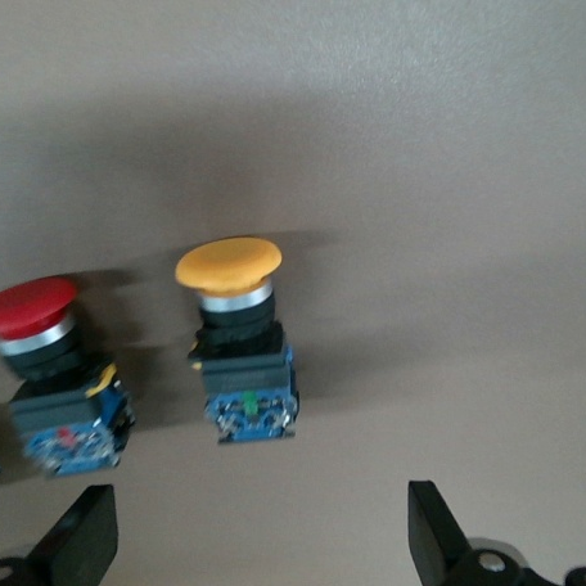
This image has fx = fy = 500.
If a wiper moved leftward across the whole photo, which would it pass later, the yellow cap at [233, 266] or the red-capped button at [27, 309]?
the red-capped button
To carry something from the red-capped button at [27, 309] over to the yellow cap at [233, 266], which direction in the camera image does the arm travel, right or left?
right
